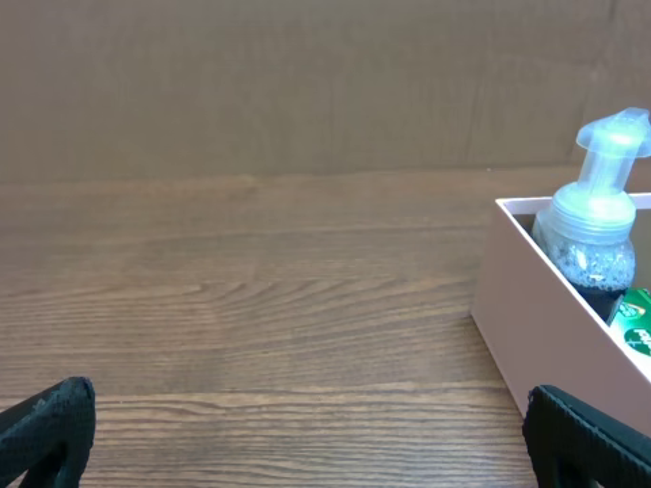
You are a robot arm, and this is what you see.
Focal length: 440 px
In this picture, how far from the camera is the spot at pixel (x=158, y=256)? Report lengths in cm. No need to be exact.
43 cm
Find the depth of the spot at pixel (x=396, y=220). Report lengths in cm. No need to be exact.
49 cm
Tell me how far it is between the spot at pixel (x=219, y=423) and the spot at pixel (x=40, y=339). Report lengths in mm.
173 mm
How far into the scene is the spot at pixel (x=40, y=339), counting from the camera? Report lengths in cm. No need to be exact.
34 cm
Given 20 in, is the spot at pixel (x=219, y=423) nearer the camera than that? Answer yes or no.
yes
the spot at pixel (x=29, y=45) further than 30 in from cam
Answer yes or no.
no
